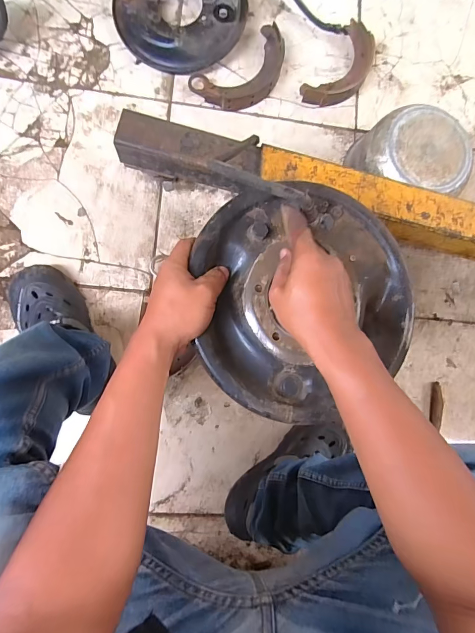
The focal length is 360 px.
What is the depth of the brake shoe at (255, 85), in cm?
74.7
